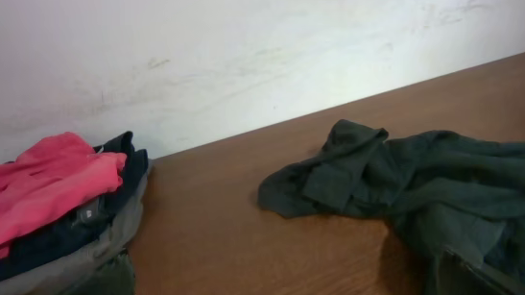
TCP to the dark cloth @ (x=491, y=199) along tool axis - 18 centimetres
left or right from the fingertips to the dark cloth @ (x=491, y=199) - right
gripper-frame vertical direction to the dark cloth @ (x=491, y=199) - down
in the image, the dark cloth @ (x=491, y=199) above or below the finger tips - above
